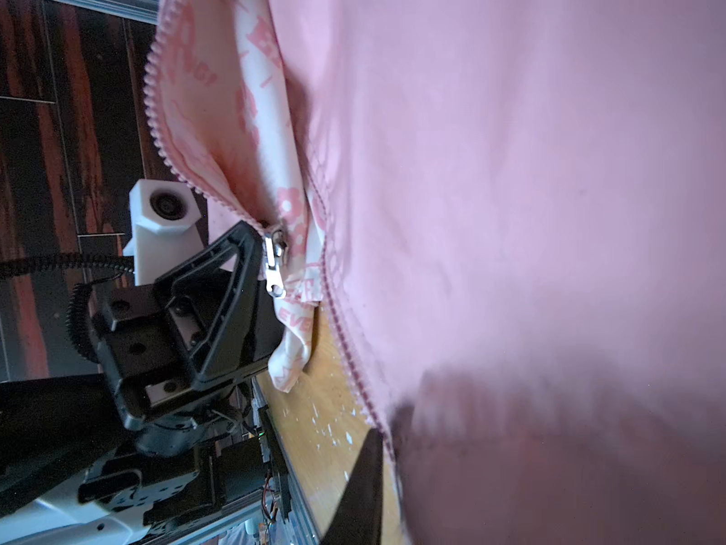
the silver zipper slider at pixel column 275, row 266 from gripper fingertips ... 0.090 m.
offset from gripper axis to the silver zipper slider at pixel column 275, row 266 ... 0.055 m to the left and 0.024 m up.
